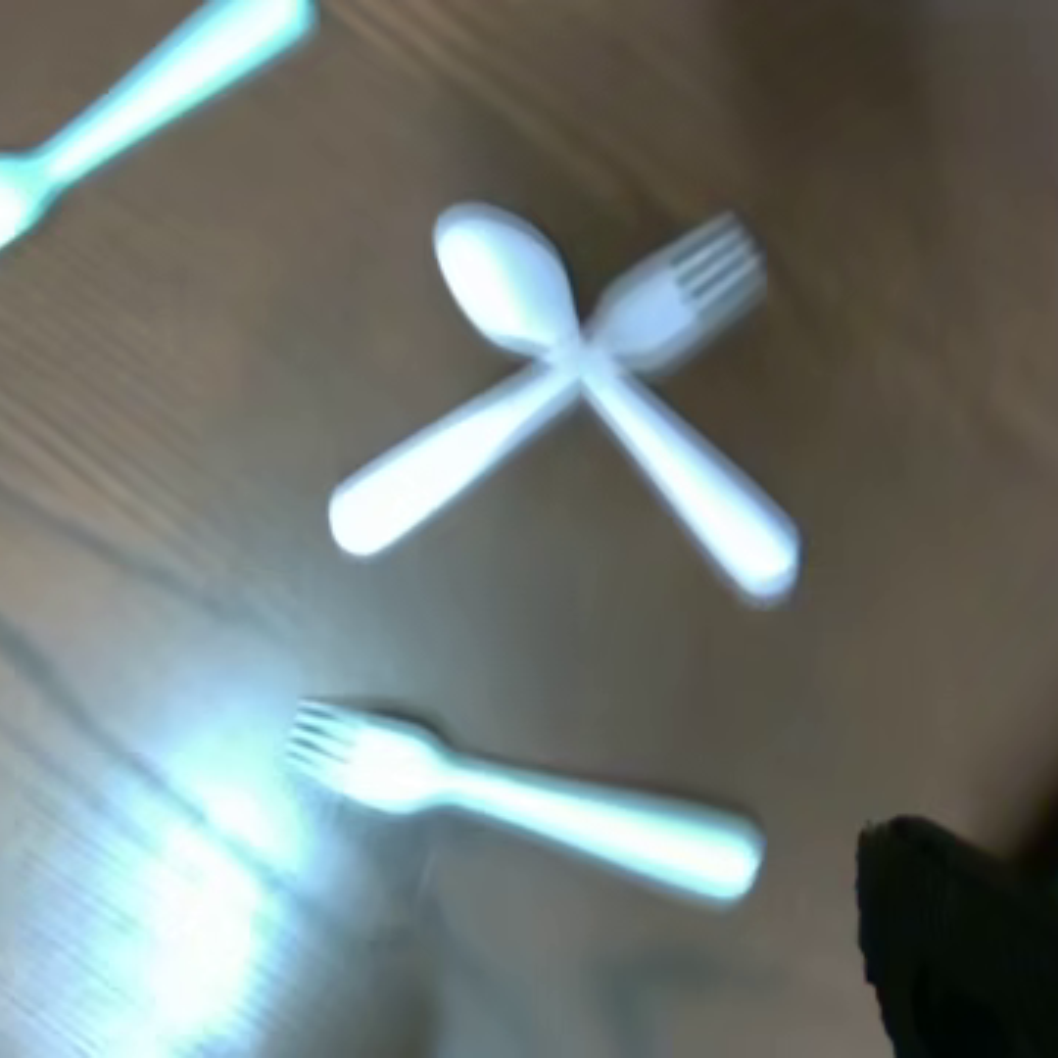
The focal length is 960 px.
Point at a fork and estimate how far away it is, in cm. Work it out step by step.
Pixel: (674, 841)
Opposite edges: (288, 737), (755, 868)
Apparent span = √((755 - 288)² + (868 - 737)²) = 485 px
Physical span ≈ 16.1 cm
Distance = focal length · physical span / apparent span = 960 · 16.1 / 485 = 31.9 cm
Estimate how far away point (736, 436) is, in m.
0.31
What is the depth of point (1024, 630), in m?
0.31
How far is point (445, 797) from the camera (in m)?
0.32
